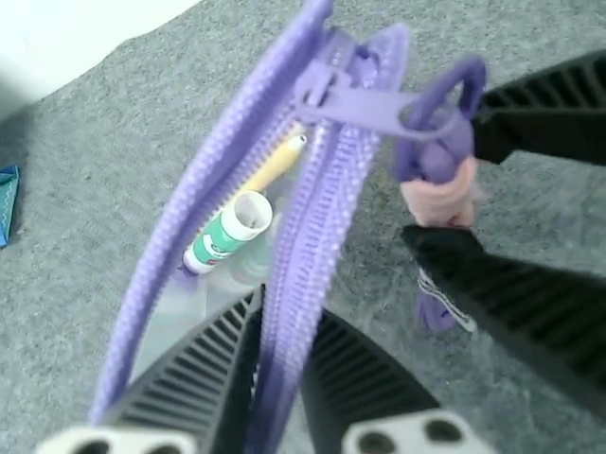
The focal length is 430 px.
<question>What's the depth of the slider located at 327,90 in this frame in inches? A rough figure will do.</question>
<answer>3 inches</answer>
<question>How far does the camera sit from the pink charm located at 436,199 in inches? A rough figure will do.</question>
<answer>3 inches</answer>
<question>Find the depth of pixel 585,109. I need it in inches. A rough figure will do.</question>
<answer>3 inches</answer>
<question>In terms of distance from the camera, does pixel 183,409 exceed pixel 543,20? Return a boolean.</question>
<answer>false</answer>
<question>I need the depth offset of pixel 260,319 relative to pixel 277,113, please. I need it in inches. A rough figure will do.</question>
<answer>1 inch</answer>
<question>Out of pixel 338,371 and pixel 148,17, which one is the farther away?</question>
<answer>pixel 148,17</answer>
